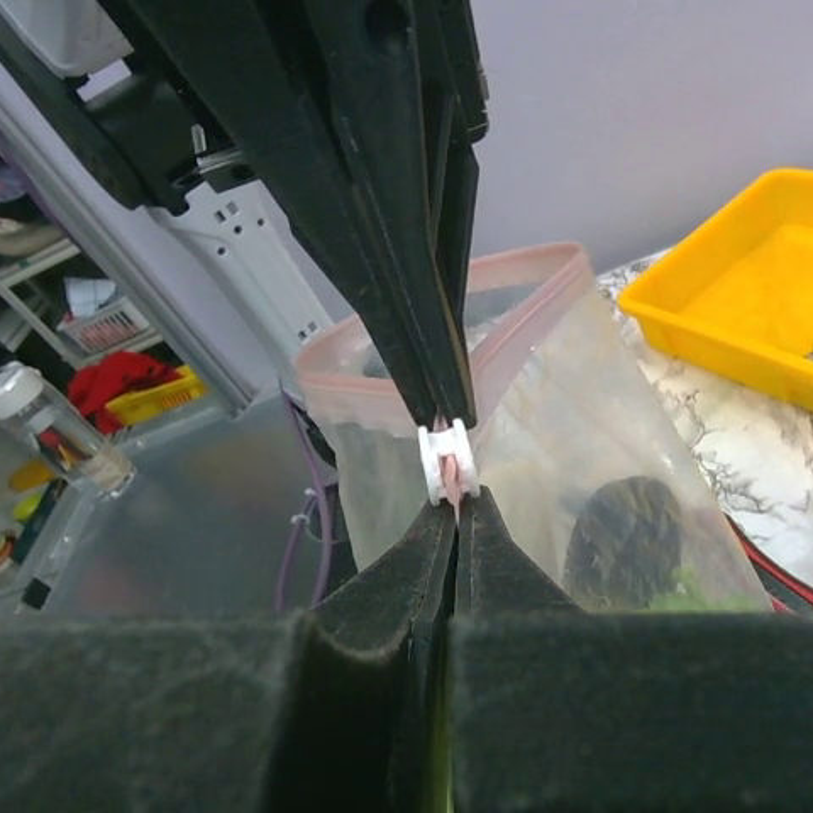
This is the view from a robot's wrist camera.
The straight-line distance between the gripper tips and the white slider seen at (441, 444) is 1.6 centimeters.
